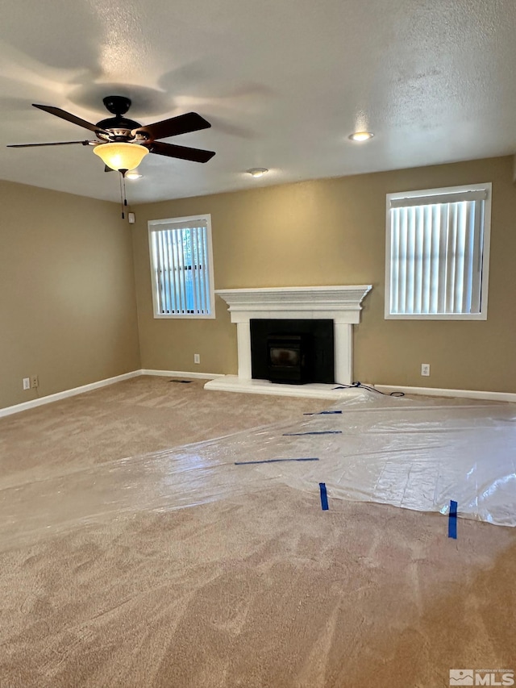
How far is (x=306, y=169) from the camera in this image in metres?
4.26

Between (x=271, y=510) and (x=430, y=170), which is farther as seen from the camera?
(x=430, y=170)

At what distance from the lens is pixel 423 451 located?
118 inches

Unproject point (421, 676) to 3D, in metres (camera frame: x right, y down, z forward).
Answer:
(0.52, 1.05, 1.35)

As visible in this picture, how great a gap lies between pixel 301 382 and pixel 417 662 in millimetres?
3517

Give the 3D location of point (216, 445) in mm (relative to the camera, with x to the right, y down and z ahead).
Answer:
(-318, 778, 3273)

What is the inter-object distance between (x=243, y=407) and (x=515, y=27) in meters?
3.41

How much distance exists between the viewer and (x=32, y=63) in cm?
210

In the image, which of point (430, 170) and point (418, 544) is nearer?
point (418, 544)

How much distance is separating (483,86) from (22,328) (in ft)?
14.5

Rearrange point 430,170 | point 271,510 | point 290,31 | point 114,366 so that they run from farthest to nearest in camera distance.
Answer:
point 114,366
point 430,170
point 271,510
point 290,31

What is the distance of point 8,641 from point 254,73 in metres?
2.74

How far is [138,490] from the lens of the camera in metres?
2.60

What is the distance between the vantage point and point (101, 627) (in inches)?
62.5

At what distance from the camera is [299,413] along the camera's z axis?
4.05 metres

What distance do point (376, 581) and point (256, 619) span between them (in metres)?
0.53

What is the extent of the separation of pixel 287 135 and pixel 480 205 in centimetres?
215

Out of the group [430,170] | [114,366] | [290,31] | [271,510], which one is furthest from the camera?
[114,366]

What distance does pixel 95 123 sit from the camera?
296cm

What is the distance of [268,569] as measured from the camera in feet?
6.14

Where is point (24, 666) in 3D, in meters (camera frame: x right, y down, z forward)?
(-0.78, 1.08, 1.43)

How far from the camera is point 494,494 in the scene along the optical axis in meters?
2.39

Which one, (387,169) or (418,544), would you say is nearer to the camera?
(418,544)
